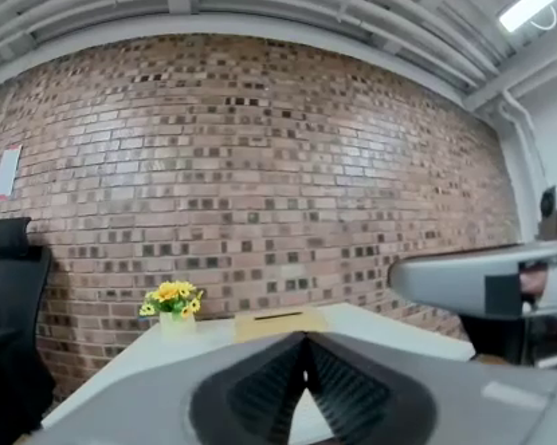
Pixel <404, 196> lies at roughly 0.992m from the camera.
The range from the camera to pixel <200, 161> is 0.810m.
Looking through the camera, pixel <155, 264> is about 0.707m away.
Judging by eye, pixel <397, 161> is 1.025m from the camera.
